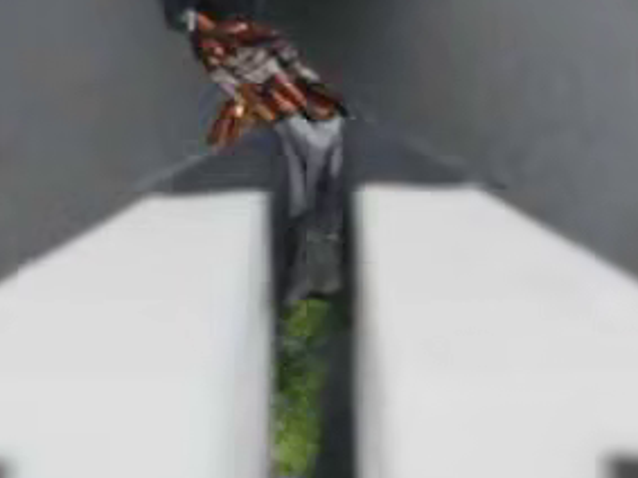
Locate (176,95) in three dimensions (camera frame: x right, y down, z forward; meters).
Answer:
(-0.048, -0.049, 0.485)

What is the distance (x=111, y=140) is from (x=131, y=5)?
66 mm

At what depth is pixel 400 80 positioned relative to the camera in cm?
48.4

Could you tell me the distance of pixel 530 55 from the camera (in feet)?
1.60

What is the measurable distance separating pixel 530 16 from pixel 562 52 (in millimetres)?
21

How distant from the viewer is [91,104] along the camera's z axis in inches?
19.07

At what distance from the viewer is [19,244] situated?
447 mm

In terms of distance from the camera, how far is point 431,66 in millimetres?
487

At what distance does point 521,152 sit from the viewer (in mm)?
461

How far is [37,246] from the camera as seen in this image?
446 millimetres

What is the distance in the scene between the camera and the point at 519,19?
19.66 inches

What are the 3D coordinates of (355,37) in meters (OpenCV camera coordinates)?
(0.013, -0.070, 0.498)

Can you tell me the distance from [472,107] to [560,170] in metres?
0.04

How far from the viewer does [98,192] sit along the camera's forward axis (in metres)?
0.46

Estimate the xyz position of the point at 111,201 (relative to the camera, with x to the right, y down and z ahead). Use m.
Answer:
(-0.066, -0.012, 0.457)
